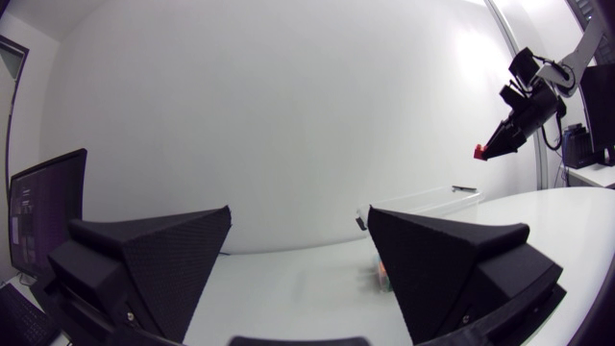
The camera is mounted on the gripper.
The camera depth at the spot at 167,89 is 31.7 inches.
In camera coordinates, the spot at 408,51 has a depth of 31.3 inches.
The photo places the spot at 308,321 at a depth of 12.9 inches.
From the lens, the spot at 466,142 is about 30.4 inches away.
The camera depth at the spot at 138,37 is 32.3 inches.
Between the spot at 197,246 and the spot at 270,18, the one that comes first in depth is the spot at 197,246.
